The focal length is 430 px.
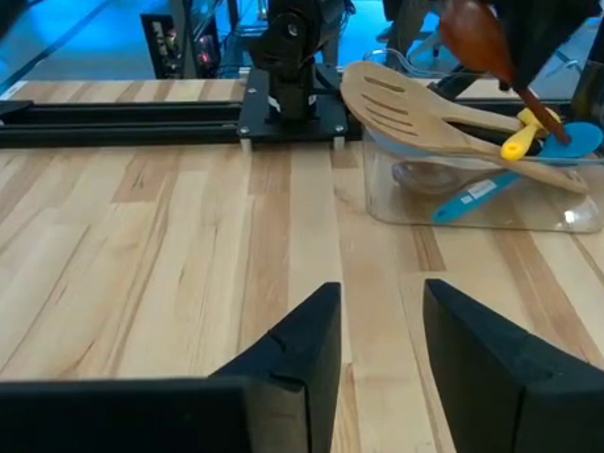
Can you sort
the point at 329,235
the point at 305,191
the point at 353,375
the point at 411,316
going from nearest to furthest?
the point at 353,375, the point at 411,316, the point at 329,235, the point at 305,191

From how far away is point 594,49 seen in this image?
1.443 ft

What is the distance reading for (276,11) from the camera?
417 millimetres

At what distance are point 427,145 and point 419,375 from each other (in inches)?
6.35

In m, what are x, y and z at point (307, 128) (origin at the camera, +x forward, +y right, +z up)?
(0.491, 0.007, 0.112)

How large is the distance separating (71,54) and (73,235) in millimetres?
3189

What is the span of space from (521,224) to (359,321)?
0.191 metres

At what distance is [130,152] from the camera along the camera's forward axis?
1.665ft

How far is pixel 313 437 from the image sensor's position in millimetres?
65

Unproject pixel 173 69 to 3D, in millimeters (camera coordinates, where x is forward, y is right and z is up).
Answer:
(2295, -663, 819)

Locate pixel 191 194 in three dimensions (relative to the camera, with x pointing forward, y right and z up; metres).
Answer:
(0.442, -0.109, 0.032)

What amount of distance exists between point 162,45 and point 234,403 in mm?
2498

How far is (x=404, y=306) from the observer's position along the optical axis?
322mm

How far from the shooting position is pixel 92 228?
1.340 ft

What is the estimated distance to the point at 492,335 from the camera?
0.234ft

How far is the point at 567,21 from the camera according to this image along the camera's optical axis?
28.6 centimetres

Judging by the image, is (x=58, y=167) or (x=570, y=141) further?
(x=58, y=167)

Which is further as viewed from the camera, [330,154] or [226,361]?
[330,154]

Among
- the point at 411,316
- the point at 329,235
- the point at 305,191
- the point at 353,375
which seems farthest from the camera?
the point at 305,191

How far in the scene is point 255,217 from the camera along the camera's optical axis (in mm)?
409

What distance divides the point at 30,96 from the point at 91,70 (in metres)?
2.572

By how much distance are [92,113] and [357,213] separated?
14.30 inches

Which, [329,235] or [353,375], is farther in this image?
[329,235]
